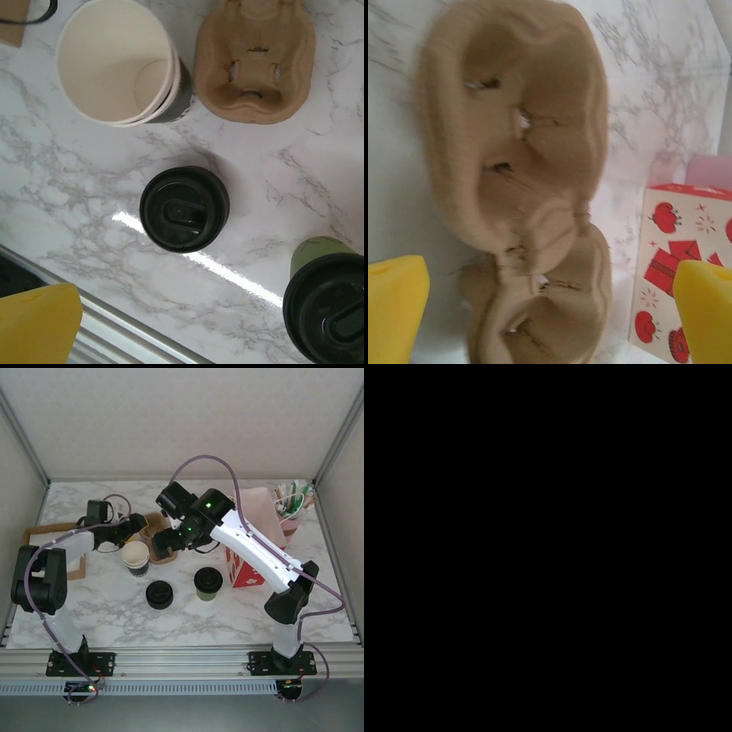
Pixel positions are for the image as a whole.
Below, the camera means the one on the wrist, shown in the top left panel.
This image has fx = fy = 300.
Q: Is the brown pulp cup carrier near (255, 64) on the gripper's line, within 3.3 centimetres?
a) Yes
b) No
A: b
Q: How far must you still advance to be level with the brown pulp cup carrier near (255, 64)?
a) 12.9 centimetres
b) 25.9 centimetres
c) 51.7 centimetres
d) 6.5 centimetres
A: b
